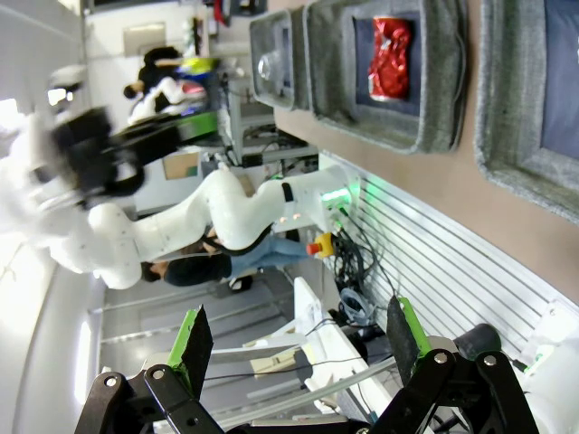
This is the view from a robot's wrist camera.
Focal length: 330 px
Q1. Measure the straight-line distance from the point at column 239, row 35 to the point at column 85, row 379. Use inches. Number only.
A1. 185.2

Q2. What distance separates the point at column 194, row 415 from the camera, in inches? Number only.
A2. 3.1

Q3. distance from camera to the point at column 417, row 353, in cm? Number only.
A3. 10.1

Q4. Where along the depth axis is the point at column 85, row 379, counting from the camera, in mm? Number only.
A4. 2432

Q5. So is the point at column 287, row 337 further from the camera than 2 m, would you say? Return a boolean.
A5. False

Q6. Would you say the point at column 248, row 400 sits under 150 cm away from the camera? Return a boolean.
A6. False

